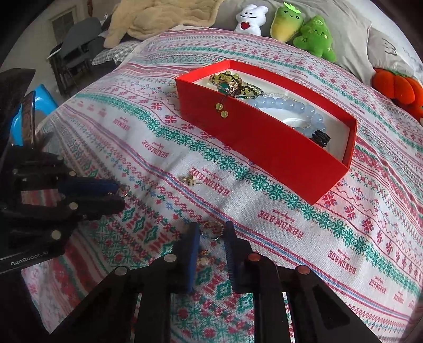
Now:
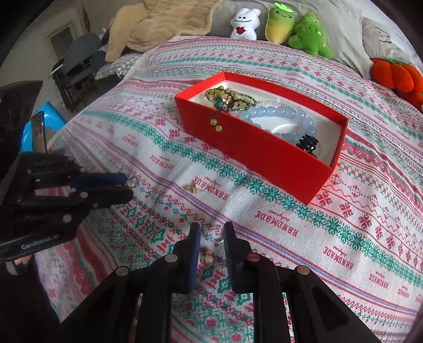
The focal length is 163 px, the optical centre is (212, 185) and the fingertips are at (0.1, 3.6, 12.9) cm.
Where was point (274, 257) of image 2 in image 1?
[277, 260]
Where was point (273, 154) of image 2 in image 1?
[283, 147]
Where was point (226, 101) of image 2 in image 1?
[232, 87]
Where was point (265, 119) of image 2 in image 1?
[273, 110]
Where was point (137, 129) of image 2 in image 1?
[131, 112]
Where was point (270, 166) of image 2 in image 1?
[277, 160]
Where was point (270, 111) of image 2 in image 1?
[279, 103]
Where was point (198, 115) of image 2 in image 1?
[202, 99]
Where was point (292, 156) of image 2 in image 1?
[304, 149]
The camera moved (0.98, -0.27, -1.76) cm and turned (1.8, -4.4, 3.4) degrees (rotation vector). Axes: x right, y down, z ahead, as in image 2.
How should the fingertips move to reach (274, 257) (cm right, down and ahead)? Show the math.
Match in image 1: (277, 260)
Lens distortion: too large to triangulate
Estimated depth ≈ 11.6 cm
Right of the camera ≈ 5.0 cm
Down from the camera ≈ 5.8 cm
From the fingertips = (right, down, depth) − fingertips = (5.0, 5.8, 11.6) − (0.1, 3.6, 12.9) = (4.9, 2.2, -1.3) cm
Is that point where the fingertips would close? maybe
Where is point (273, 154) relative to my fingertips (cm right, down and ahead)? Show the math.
Match in image 1: (283, 147)
Lens distortion: too large to triangulate
Estimated depth ≈ 12.5 cm
Right of the camera ≈ 5.0 cm
Down from the camera ≈ -2.6 cm
From the fingertips = (right, down, depth) − fingertips = (5.0, -2.6, 12.5) − (0.1, 3.6, 12.9) = (4.9, -6.2, -0.4) cm
Is that point where the fingertips would close? no
